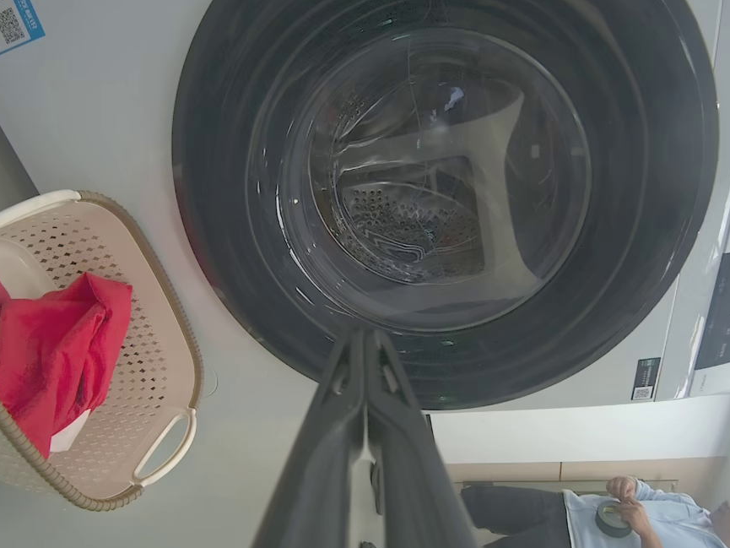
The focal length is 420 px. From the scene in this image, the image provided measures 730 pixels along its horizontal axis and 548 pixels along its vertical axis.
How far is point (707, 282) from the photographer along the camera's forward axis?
350 mm

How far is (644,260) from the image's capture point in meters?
0.326

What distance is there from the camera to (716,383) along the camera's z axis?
40.6 cm

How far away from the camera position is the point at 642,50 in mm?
271

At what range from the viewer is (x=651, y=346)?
0.384 m

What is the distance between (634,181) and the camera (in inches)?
12.42

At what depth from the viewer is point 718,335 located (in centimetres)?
37.8

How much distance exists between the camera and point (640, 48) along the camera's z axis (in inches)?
10.67

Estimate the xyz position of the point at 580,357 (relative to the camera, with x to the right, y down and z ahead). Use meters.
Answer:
(0.184, 0.072, 0.358)

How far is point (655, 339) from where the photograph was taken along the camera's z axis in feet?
1.247
